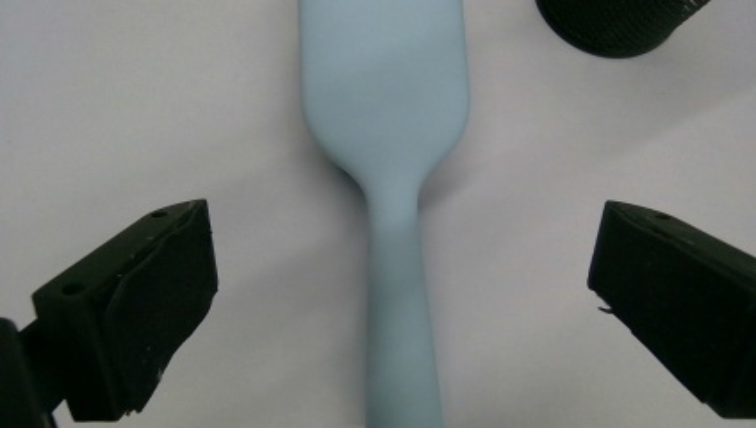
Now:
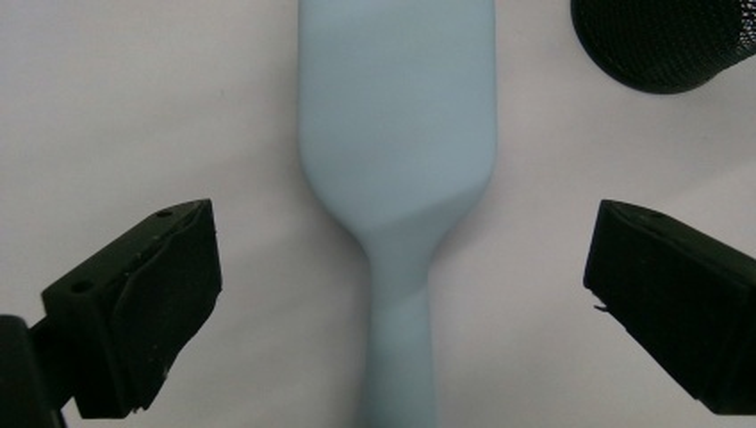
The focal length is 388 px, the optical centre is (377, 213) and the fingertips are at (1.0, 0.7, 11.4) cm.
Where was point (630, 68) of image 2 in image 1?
[587, 35]
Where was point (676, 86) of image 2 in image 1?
[631, 49]
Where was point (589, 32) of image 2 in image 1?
[550, 9]
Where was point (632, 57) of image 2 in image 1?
[587, 25]
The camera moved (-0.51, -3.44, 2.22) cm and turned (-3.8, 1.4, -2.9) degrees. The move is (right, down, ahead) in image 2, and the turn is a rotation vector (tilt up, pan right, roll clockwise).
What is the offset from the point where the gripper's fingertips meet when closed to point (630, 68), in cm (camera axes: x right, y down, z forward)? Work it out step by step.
Match in image 1: (587, 35)
Lens distortion: small
Corrected for the turn = (587, 35) rotated by (3.8, -1.4, 2.9) degrees = (591, 16)
Parallax in y = 16 - 68 = -52 px
Pixels from centre = 16 - 213 = -197 px
Depth = (focal length × move down - pixels from centre × move ahead) / parallax = (388 × (-3.44) - (-197) × 2.22) / (-52) = (-1334.72 - (-437.34)) / (-52) = -897.38 / (-52) = 17.3 cm
Right of the camera = (x - centre x) × depth / focal length = (630 - 377) × 17.3 / 388 = 11.3 cm
Down from the camera = (y - centre y) × depth / focal length = (68 - 213) × 17.3 / 388 = -6.5 cm
Offset = (right, down, depth) - fingertips = (11.3, -6.5, 17.3) - (1.0, 0.7, 11.4) = (10.3, -7.2, 5.9) cm
Between the fingers? no
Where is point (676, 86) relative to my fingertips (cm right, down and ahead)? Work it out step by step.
Match in image 1: (631, 49)
Lens distortion: small
Corrected for the turn = (631, 49) rotated by (3.8, -1.4, 2.9) degrees = (634, 34)
Parallax in y = 34 - 86 = -52 px
Pixels from centre = 34 - 213 = -179 px
Depth = (focal length × move down - pixels from centre × move ahead) / parallax = (388 × (-3.44) - (-179) × 2.22) / (-52) = (-1334.72 - (-397.38)) / (-52) = -937.34 / (-52) = 18.0 cm
Right of the camera ≈ 14.0 cm
Down from the camera ≈ -6.0 cm
Offset = (right, down, depth) - fingertips = (14.0, -6.0, 18.0) - (1.0, 0.7, 11.4) = (13.0, -6.7, 6.6) cm
Between the fingers? no
